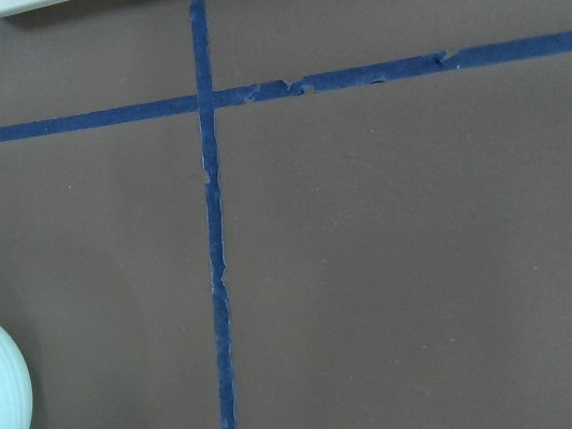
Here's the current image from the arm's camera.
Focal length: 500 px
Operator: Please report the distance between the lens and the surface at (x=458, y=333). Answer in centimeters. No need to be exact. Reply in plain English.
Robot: It's about 25 cm away.
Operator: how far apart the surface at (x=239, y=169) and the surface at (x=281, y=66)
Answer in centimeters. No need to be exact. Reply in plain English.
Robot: About 6 cm, straight-line.
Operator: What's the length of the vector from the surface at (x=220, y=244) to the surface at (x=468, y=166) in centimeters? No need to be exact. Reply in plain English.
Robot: It's about 14 cm.
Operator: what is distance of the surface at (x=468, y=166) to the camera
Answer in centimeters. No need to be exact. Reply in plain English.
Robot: Looks like 25 cm.
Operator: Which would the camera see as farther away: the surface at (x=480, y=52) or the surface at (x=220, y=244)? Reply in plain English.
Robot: The surface at (x=220, y=244) is the more distant one.
